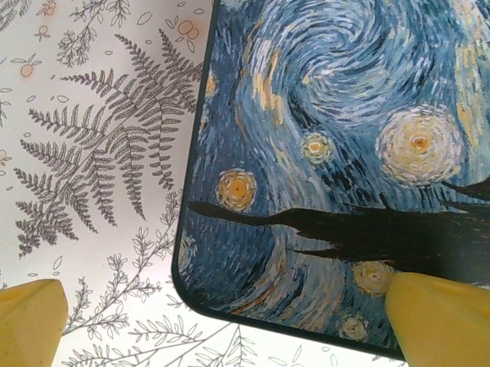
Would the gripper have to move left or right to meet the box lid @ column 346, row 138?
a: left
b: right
b
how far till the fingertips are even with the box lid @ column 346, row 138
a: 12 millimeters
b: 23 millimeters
b
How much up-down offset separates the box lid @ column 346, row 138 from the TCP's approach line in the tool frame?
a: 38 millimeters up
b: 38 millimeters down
a
